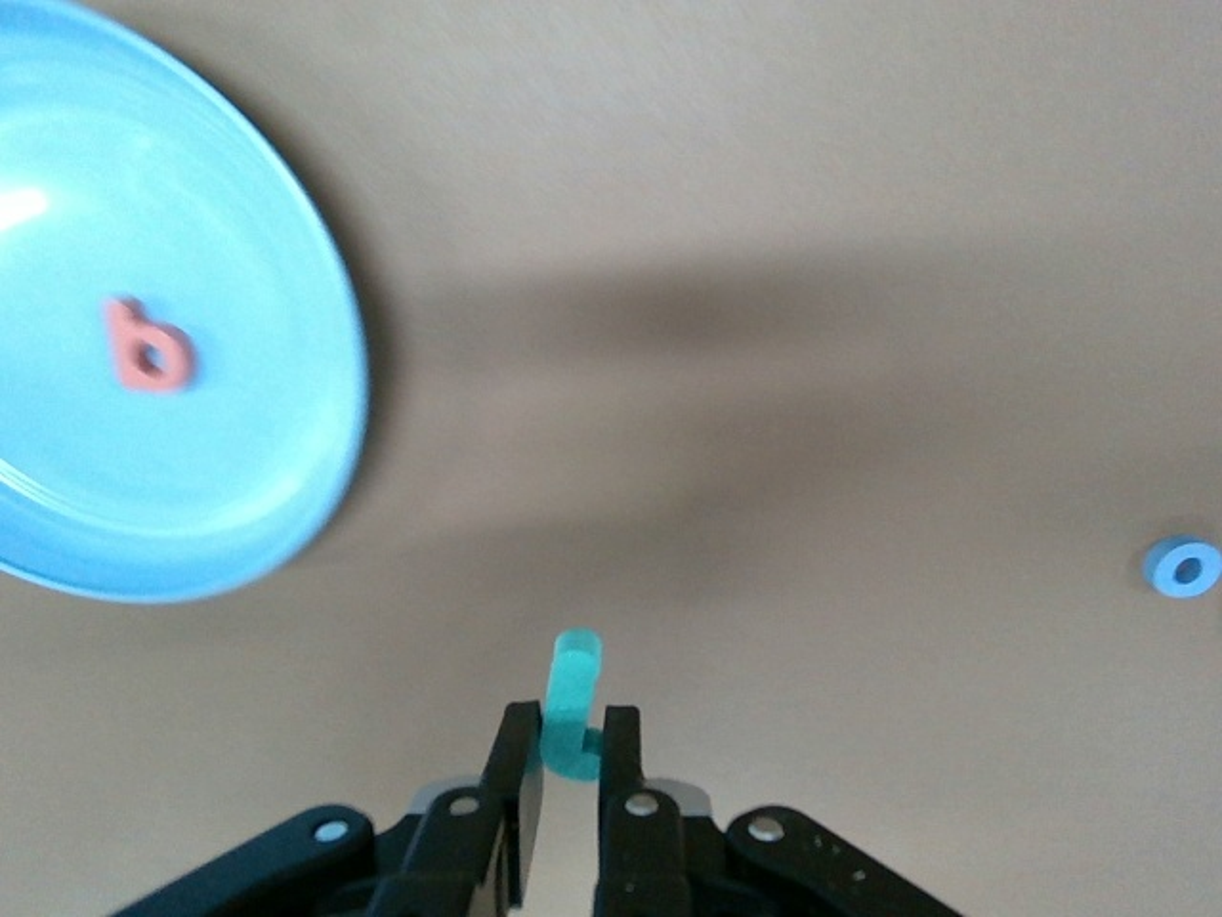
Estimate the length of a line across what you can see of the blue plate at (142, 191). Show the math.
Actual span ≈ 17.8 cm
Edge pixels: (183, 67), (183, 598)
Span in the image = 598 − 67 = 531 px
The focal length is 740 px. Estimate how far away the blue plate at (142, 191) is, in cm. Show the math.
Distance from the camera = focal length × actual span / span in the image = 740 × 17.8 / 531 = 24.8 cm
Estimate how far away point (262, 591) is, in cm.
29.9
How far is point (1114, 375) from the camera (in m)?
0.257
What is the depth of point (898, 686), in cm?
30.8
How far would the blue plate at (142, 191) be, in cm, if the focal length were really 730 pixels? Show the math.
Distance from the camera = focal length × actual span / span in the image = 730 × 17.8 / 531 = 24.5 cm
